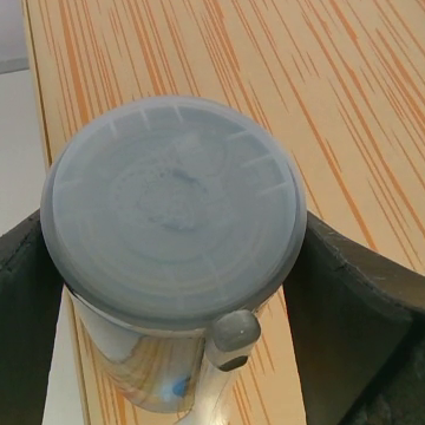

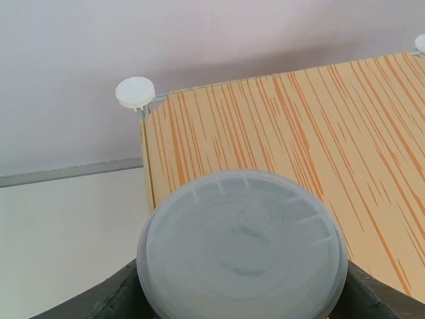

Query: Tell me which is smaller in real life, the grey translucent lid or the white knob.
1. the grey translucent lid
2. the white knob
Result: 2
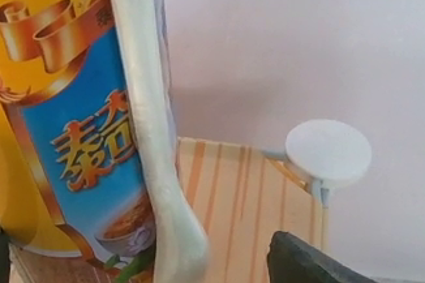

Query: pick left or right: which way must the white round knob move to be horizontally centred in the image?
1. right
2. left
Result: 2
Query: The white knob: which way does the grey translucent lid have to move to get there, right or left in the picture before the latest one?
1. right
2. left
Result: 2
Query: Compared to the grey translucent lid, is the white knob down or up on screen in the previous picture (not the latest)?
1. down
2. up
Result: 2
